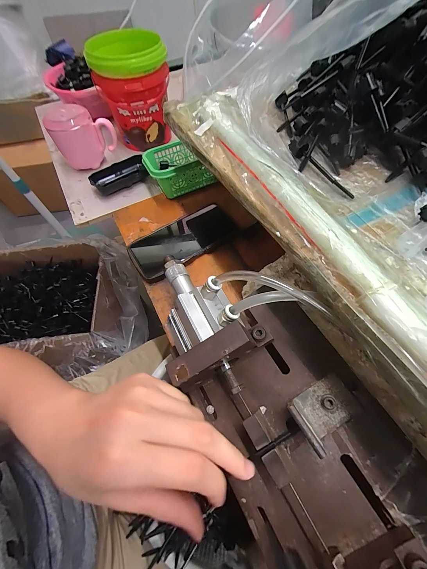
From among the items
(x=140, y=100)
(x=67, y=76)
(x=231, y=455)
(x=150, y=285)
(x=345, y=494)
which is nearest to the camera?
(x=231, y=455)

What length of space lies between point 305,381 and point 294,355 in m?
0.025

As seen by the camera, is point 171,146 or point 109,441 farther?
point 171,146

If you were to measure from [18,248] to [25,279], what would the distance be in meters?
0.098

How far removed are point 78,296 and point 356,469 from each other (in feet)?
2.543

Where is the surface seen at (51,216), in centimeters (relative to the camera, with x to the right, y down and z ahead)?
(-73.1, -30.7, 105.7)

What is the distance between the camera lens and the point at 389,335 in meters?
0.142

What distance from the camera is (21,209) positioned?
4.693 ft

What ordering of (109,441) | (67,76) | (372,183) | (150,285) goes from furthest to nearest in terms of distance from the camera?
(67,76) > (150,285) > (372,183) > (109,441)

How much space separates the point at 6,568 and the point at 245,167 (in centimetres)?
36.7

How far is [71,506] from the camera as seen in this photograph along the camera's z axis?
277mm

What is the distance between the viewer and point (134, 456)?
12.4cm

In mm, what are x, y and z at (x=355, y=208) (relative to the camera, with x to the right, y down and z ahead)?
(124, -66, 204)

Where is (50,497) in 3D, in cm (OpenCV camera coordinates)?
(-18.2, 23.7, 26.0)

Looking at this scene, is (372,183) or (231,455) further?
(372,183)

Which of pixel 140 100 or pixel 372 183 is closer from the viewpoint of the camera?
pixel 372 183

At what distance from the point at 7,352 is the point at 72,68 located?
0.630m

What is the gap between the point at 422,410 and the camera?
5.27 inches

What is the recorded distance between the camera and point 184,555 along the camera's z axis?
32.4cm

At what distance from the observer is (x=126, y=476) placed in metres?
0.121

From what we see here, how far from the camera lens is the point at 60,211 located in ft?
4.626

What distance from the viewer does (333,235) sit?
16.8 centimetres

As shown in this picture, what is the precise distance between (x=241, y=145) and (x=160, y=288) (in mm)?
202
